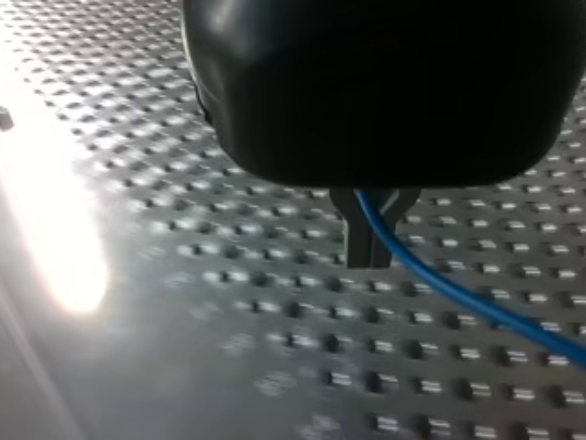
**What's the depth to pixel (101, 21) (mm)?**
Around 434 mm.

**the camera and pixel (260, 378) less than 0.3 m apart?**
Yep.

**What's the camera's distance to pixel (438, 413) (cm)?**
Around 16.3 cm.

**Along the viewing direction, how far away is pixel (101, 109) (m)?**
Around 0.322 m.

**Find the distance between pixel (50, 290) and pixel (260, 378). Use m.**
Around 0.089 m.

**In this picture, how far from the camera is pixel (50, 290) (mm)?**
Around 209 mm.

